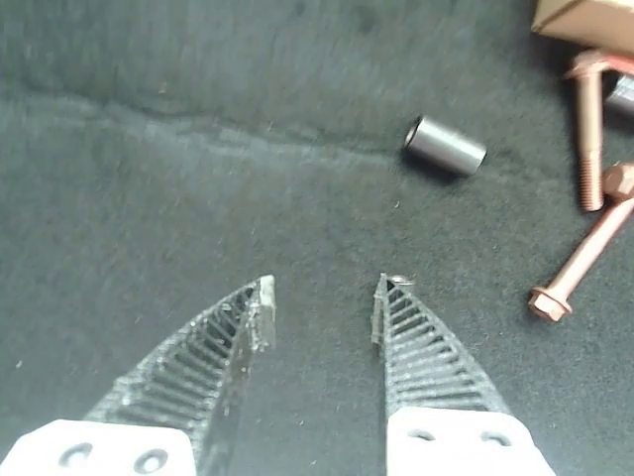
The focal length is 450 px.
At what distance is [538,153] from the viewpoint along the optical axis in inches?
8.51

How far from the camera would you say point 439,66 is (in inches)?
8.31

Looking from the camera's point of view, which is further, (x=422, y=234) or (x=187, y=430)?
(x=422, y=234)

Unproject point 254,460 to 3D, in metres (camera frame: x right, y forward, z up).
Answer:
(-0.026, 0.217, -0.110)

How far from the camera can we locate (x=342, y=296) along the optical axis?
0.214 m

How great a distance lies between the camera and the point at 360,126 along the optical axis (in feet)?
0.690

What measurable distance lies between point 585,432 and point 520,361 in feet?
0.167

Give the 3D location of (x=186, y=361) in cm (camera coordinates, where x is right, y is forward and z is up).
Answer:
(-2.5, 9.3, -2.7)

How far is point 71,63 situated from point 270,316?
6.17 inches

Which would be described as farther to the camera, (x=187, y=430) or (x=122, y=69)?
(x=122, y=69)

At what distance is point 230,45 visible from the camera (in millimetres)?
204

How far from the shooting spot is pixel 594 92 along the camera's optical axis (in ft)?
0.679

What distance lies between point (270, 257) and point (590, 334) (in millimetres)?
161

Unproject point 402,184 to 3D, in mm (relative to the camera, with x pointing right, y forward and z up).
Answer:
(45, 213, 22)

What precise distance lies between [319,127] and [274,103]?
0.076ft

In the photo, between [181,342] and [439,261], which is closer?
[181,342]

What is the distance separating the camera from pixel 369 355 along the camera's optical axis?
0.711ft

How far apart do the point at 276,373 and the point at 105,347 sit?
0.264 ft

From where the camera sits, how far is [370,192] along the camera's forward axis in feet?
0.696

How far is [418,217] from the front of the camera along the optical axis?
0.703 feet

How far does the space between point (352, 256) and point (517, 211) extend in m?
0.083
